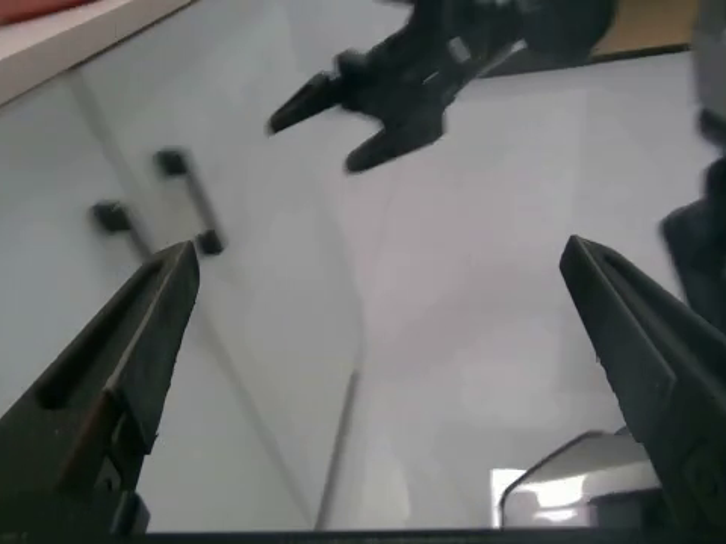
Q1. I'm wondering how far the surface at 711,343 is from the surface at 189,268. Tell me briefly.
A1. Approximately 4.4 inches.

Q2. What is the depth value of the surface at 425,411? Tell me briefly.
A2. Close to 36.9 inches.

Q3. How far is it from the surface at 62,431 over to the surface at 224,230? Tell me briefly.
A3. About 17.4 inches apart.

